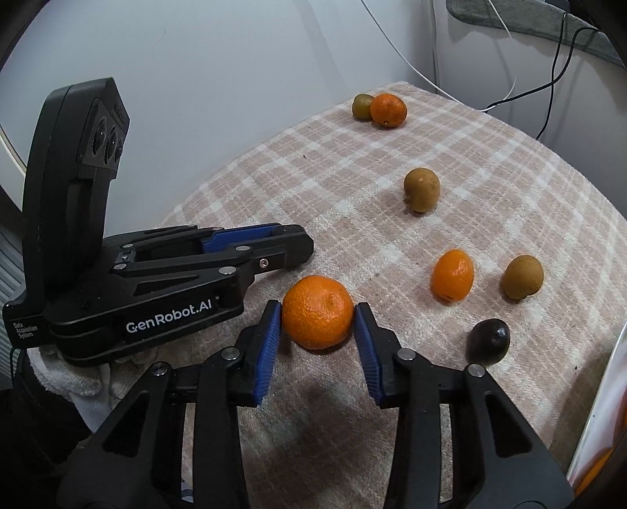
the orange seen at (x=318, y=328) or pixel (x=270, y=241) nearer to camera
orange seen at (x=318, y=328)
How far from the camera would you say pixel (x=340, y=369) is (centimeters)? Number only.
11.3
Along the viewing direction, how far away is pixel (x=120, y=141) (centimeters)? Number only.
10.0
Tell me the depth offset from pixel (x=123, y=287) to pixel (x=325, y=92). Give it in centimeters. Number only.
20.4
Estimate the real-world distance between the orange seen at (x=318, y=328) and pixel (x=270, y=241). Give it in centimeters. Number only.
5.2
